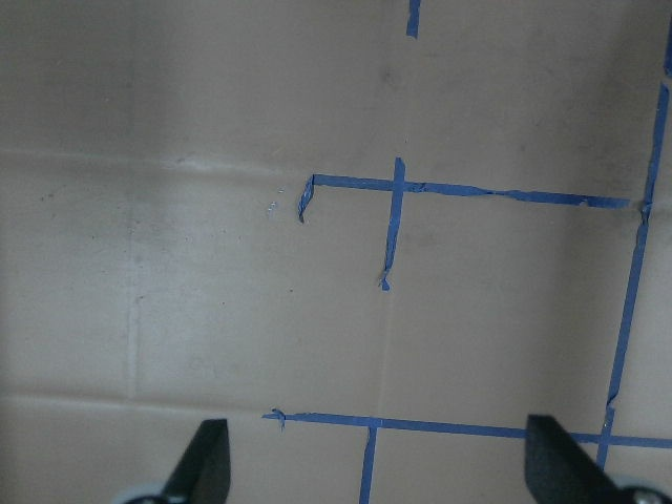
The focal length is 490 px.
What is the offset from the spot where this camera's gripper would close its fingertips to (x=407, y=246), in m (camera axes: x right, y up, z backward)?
(0.056, 0.063, -0.315)

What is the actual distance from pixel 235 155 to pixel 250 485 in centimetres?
34.2

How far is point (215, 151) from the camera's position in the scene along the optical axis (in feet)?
1.51

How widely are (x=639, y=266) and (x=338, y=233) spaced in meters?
0.30

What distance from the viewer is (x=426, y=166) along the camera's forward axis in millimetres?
463

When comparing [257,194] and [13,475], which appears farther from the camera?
[13,475]

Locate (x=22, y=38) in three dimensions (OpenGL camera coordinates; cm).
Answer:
(-29.0, 19.6, -44.5)

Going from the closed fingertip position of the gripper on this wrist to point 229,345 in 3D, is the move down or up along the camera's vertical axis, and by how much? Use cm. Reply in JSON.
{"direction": "down", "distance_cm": 3.7}

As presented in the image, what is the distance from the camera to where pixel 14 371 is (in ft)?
1.63

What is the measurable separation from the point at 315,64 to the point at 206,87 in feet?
0.34

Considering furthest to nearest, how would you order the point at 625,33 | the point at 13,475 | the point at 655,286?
the point at 13,475 > the point at 655,286 > the point at 625,33

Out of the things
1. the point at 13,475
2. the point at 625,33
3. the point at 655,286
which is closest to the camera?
the point at 625,33

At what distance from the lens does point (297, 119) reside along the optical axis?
45.6cm

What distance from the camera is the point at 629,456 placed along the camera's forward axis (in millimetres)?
508

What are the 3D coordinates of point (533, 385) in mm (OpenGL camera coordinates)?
(199, -136, -497)

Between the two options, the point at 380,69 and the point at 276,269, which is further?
the point at 276,269

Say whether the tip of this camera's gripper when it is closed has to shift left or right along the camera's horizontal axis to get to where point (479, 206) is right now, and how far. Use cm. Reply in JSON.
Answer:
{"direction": "right", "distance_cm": 12.4}

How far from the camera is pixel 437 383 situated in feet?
1.63

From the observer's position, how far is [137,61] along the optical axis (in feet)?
1.47

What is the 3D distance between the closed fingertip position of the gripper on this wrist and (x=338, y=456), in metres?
0.38

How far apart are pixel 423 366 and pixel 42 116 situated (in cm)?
43.9

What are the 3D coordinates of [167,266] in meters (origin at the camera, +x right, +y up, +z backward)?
(-0.167, -0.014, -0.478)

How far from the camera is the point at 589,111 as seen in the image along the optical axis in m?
0.46

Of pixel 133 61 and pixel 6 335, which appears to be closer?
pixel 133 61

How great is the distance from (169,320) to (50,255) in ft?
0.43

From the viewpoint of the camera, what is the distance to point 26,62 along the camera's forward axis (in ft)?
1.47

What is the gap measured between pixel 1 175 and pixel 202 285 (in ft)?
0.71
